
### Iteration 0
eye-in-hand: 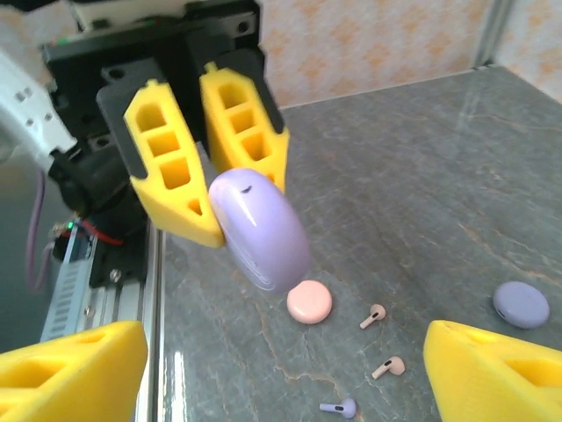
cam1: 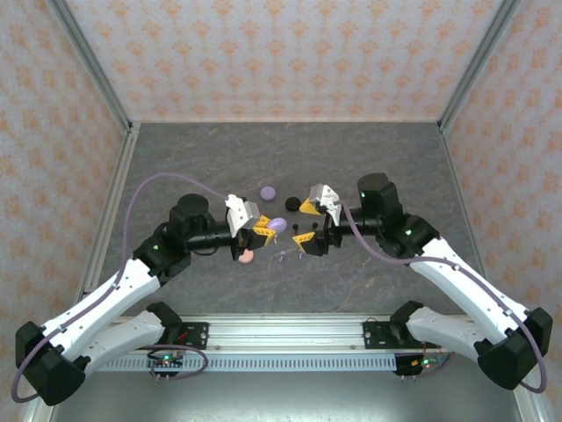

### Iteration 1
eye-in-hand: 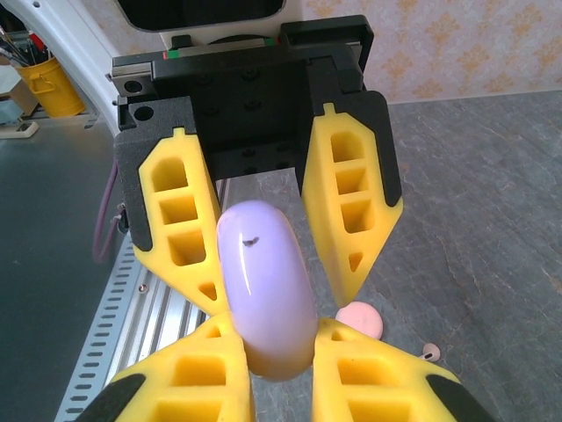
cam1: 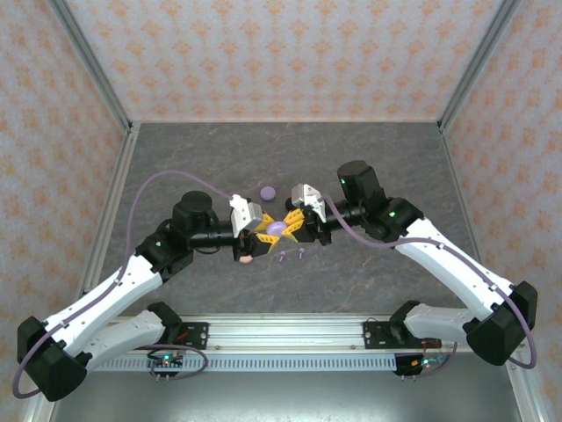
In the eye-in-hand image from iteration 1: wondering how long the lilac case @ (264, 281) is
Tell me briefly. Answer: The actual length of the lilac case @ (264, 281) is close to 0.043 m.
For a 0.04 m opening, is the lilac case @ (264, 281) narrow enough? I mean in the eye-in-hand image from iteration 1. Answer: Yes
